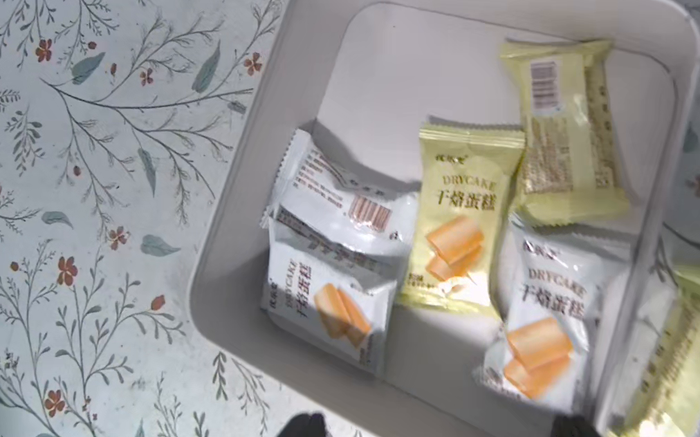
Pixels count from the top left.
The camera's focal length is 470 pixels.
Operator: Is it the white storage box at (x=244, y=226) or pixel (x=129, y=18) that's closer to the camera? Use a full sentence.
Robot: From the camera's viewpoint, the closer of the white storage box at (x=244, y=226) and pixel (x=129, y=18) is the white storage box at (x=244, y=226).
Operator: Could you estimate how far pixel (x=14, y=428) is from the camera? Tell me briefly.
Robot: Pixel (x=14, y=428) has a depth from the camera of 36.8 cm.
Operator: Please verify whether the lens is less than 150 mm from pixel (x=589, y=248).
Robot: no
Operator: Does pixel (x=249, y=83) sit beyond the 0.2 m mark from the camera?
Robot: yes
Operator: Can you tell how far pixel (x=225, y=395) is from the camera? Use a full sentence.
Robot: From where the picture was taken, pixel (x=225, y=395) is about 29.5 cm away.
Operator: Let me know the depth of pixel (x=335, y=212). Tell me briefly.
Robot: Pixel (x=335, y=212) is at a depth of 24.5 cm.
